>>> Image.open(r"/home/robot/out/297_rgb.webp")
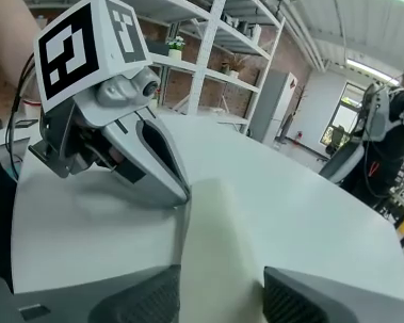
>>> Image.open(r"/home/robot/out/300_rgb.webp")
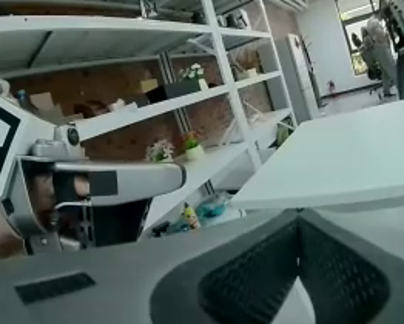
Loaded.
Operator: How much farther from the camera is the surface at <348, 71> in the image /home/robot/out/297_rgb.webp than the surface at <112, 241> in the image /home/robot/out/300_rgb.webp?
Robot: 3.18 m
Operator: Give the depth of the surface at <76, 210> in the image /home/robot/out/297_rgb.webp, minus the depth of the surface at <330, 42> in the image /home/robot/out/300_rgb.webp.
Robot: -3.89 m
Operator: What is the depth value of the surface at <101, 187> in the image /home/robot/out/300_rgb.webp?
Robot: 0.19 m
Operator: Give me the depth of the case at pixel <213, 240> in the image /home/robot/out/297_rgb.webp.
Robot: 0.13 m
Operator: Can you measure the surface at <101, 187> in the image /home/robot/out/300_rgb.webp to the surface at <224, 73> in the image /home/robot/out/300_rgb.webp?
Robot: 1.49 m
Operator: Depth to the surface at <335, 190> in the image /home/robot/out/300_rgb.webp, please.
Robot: 0.38 m
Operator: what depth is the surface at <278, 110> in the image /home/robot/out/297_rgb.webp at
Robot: 2.62 m
